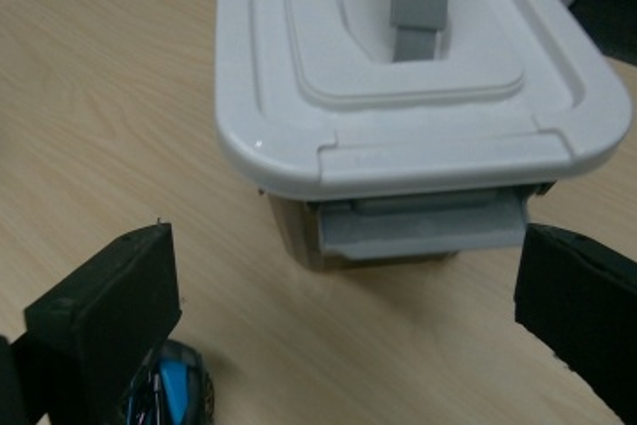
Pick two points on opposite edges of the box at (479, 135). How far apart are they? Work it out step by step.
Real span ≈ 15.2 cm
Opposite edges: (218, 135), (625, 135)
Span in pixels = 625 - 218 = 407 px
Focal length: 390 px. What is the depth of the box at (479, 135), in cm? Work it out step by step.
Depth = focal length · real span / span in pixels = 390 · 15.2 / 407 = 14.6 cm
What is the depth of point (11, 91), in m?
0.358
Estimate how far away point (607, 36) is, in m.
1.390
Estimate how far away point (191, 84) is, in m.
0.360
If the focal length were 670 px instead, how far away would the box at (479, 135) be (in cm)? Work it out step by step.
Depth = focal length · real span / span in pixels = 670 · 15.2 / 407 = 25.0 cm
